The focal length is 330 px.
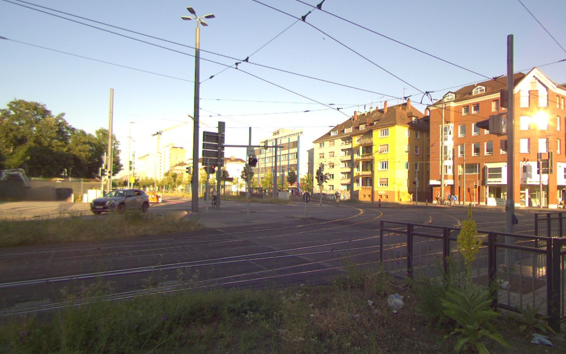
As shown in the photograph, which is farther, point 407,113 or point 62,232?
point 407,113

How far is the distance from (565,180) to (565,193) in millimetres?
2686

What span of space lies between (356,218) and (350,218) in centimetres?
48

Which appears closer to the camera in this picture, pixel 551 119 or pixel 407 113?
pixel 551 119

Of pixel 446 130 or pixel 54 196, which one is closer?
pixel 54 196

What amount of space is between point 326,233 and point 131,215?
25.5ft

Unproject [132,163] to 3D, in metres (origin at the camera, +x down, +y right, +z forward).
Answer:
(-1.46, -16.82, 38.18)

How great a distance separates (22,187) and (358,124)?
6271 cm

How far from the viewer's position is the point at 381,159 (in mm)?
67272

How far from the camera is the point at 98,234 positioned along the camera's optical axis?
1011 centimetres

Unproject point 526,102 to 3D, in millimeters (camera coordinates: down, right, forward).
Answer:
(-10601, 36094, 47265)

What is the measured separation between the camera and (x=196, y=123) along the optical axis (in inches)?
999

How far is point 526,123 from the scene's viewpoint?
47.2m

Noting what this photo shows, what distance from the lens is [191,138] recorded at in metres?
25.3

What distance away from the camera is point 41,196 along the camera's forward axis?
37291 millimetres

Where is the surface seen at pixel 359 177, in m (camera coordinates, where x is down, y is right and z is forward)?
(0.05, 17.10, 72.84)

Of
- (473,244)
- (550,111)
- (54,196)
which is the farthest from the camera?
(550,111)

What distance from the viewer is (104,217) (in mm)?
13229

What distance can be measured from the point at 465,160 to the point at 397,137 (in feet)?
48.1

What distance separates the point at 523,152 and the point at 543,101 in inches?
308

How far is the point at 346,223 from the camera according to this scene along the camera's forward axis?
47.1 feet

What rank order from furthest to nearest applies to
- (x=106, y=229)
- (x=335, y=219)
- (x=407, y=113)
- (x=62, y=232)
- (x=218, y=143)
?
(x=407, y=113), (x=218, y=143), (x=335, y=219), (x=106, y=229), (x=62, y=232)

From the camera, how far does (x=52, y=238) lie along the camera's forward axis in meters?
9.19
